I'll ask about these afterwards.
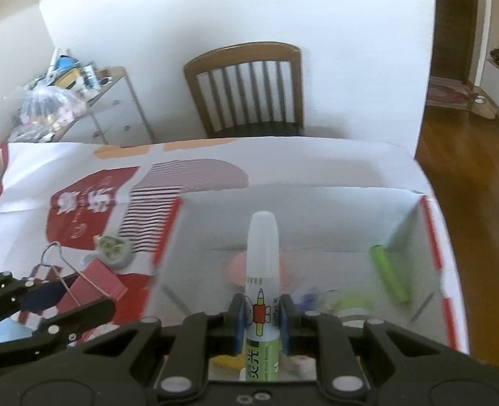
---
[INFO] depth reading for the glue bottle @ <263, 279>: 0.126 metres
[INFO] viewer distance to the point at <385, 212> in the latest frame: 0.297 metres
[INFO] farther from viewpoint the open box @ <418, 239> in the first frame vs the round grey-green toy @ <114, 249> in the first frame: The round grey-green toy
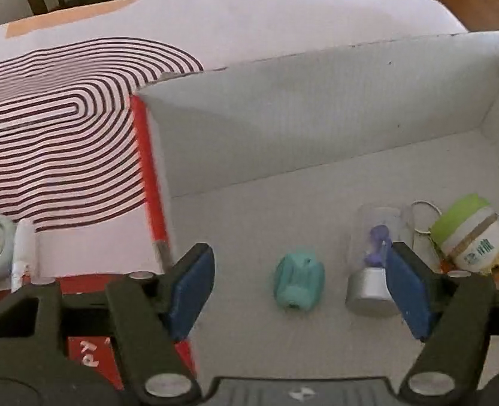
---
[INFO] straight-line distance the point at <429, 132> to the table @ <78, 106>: 0.292 metres
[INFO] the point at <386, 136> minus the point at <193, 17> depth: -0.102 metres
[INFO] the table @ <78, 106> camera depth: 0.357 metres
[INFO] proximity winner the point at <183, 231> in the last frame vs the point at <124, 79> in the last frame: The point at <183, 231> in the last frame
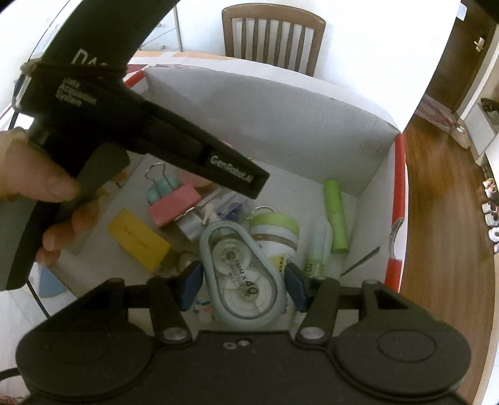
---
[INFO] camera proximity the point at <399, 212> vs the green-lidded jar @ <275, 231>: The point at <399, 212>
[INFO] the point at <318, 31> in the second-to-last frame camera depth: 0.420 metres
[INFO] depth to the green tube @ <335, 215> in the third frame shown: 0.223 metres
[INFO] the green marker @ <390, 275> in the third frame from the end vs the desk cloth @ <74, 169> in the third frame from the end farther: The desk cloth
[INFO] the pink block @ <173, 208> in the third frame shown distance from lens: 0.209 metres
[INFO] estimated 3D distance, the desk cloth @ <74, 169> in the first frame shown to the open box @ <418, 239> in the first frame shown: 0.742 metres
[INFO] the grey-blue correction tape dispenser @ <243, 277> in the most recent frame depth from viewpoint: 0.125 metres
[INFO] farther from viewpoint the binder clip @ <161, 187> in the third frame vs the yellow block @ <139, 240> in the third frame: The binder clip
